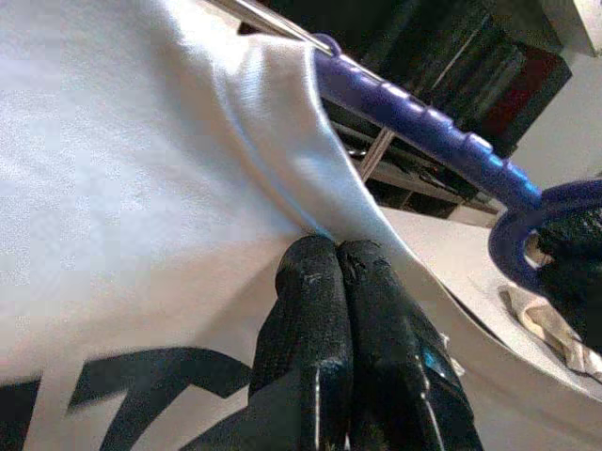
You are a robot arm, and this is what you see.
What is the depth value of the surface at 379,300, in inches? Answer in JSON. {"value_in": 2.7}
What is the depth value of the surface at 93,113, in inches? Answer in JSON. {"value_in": 3.1}
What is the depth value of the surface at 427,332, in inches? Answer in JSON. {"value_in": 2.5}
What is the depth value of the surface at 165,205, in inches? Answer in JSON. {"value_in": 3.6}
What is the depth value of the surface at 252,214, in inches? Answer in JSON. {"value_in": 3.8}
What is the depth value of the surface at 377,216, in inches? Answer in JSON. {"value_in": 3.7}
